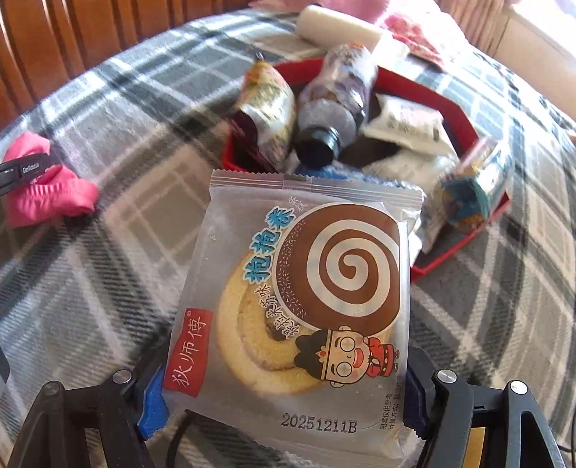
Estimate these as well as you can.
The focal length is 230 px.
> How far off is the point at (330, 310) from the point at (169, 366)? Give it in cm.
6.4 cm
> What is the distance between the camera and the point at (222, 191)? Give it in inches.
4.2 in
